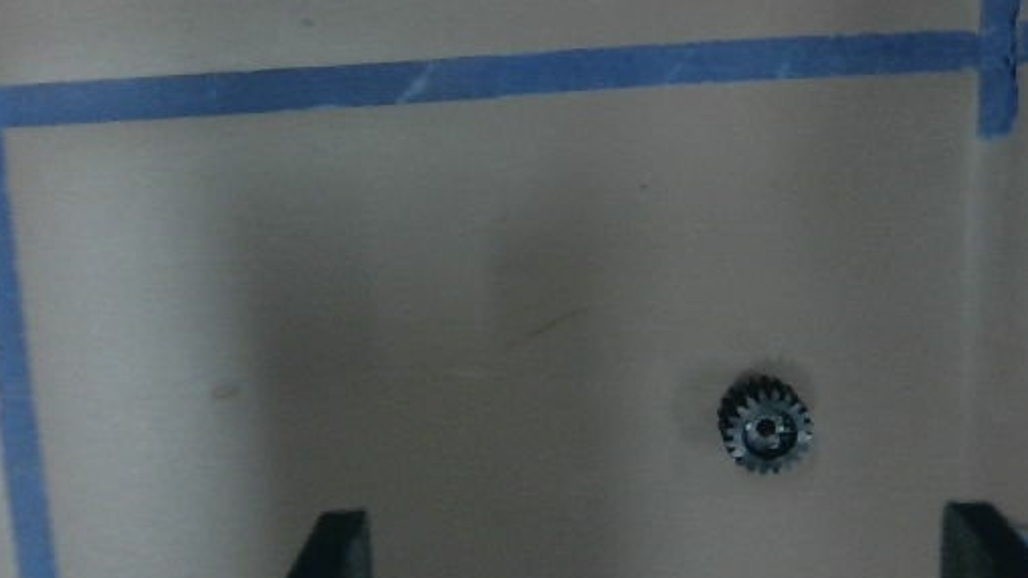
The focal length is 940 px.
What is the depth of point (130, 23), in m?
0.217
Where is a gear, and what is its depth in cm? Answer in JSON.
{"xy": [766, 429], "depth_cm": 23.5}
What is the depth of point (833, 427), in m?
0.238
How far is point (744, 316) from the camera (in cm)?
23.3
